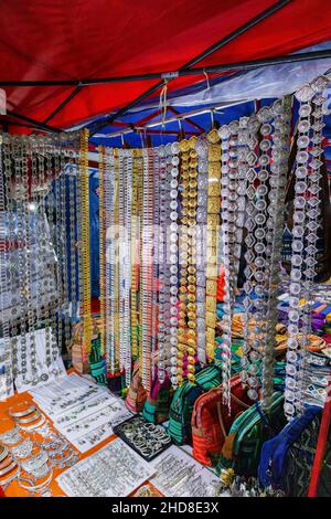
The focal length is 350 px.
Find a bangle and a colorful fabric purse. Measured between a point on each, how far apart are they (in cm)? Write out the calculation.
Bangle: at (34, 486), depth ≈ 84.1 cm
Colorful fabric purse: at (215, 420), depth ≈ 85.9 cm
Difference across the image ≈ 46.6 cm
Depth difference = 85.9 − 84.1 = 1.8 cm
Straight-line distance = √(difference across the image² + depth difference²) = √(46.6² + 1.8²) = 46.6 cm
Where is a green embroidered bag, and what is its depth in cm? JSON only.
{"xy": [188, 402], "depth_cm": 91.7}
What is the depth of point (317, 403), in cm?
71.7
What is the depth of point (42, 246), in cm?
119.8
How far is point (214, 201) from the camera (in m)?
0.798
